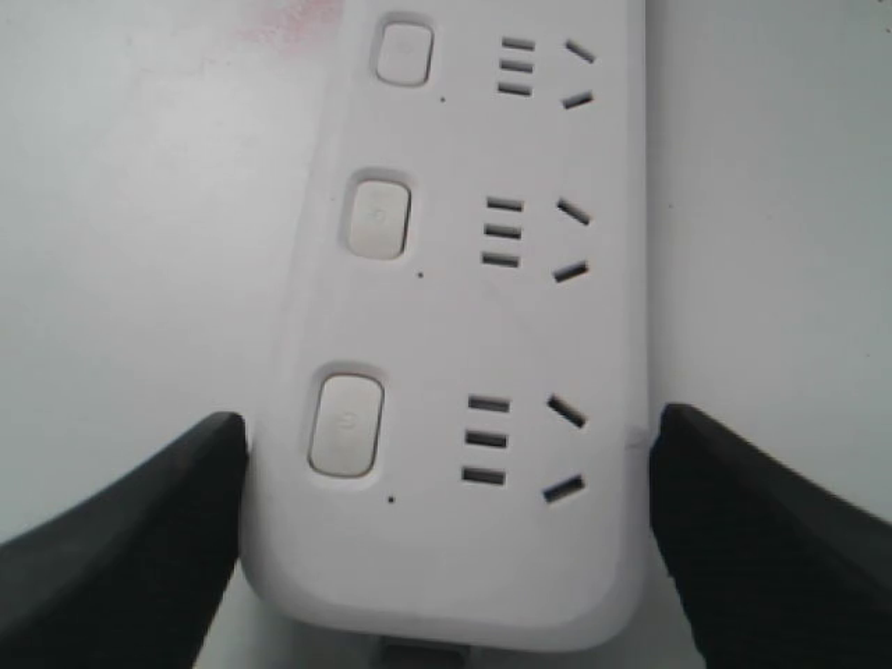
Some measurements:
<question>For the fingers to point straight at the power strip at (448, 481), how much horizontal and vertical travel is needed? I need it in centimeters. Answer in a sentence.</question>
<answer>That's 0.1 cm left and 0.8 cm up.</answer>
